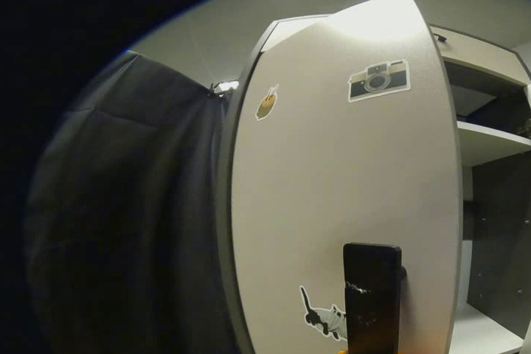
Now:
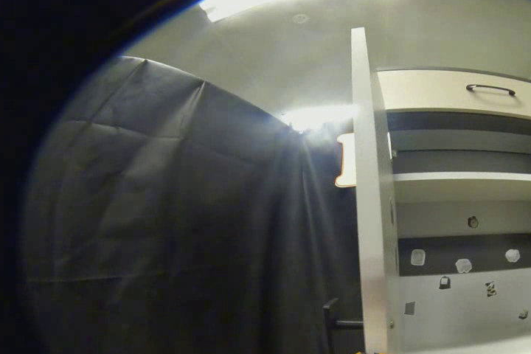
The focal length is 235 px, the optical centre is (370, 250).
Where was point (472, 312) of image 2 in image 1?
hidden
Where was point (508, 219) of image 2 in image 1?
hidden
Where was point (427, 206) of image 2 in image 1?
hidden
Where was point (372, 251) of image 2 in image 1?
moved
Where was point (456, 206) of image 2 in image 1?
hidden
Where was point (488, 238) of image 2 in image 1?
hidden
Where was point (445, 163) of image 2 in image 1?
hidden
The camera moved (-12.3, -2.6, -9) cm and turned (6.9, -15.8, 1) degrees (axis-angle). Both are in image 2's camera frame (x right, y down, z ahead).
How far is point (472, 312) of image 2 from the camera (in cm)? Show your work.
Same point in image 1: hidden, so can't triangulate
Estimated depth ≈ 64.5 cm
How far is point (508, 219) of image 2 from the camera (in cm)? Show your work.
Same point in image 1: hidden, so can't triangulate
Estimated depth ≈ 62.3 cm
